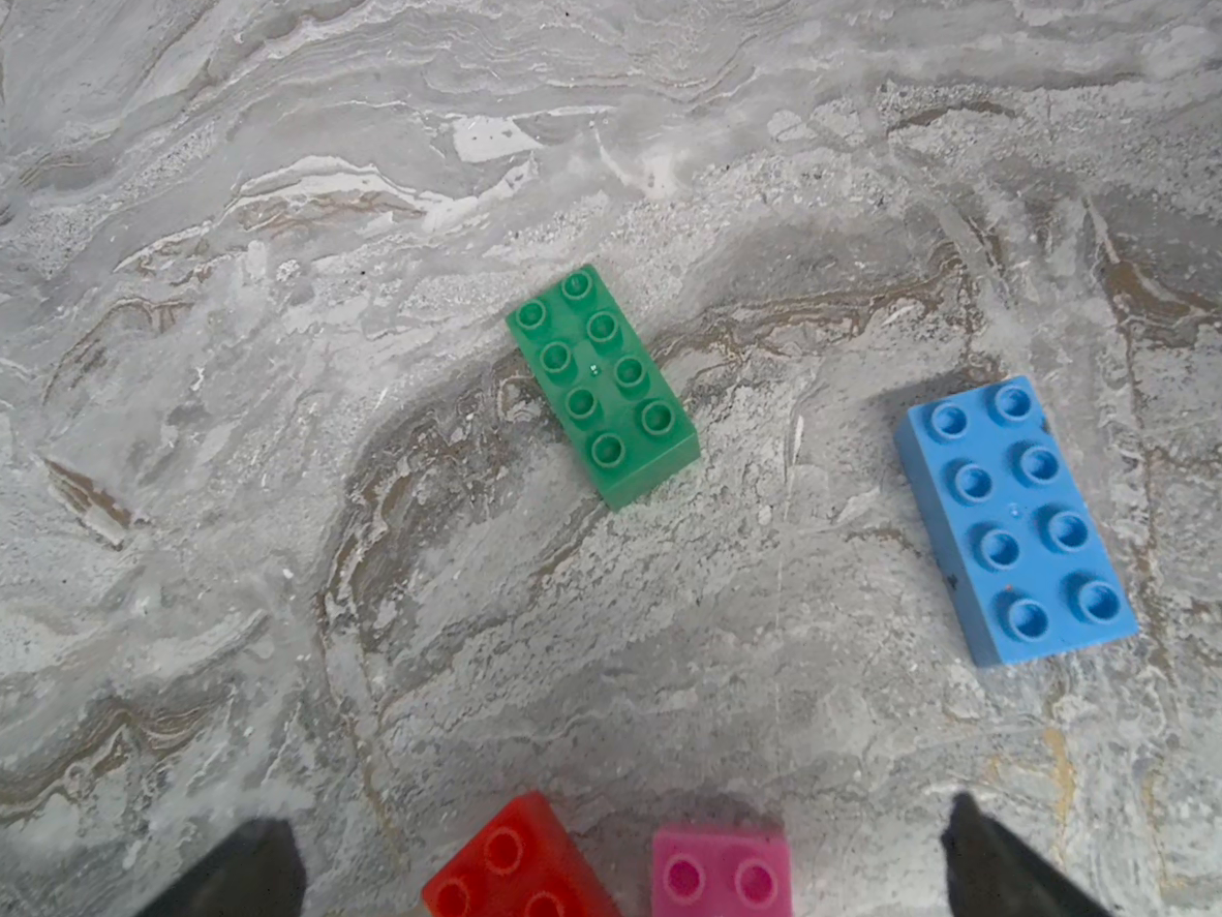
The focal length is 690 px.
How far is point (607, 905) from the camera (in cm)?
17.2
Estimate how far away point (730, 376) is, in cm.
21.7
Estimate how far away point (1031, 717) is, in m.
0.17
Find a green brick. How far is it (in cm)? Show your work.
Pixel: (619, 413)
Opposite edges: (547, 290), (660, 482)
Size in pixels = √((660 - 547)² + (482 - 290)²) = 223 px
Physical size ≈ 6.7 cm
Distance from the camera = focal length × physical size / size in pixels = 690 × 6.7 / 223 = 20.7 cm
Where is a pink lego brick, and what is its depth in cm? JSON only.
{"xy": [723, 904], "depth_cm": 15.7}
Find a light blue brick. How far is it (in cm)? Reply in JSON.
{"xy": [1019, 550], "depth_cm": 16.6}
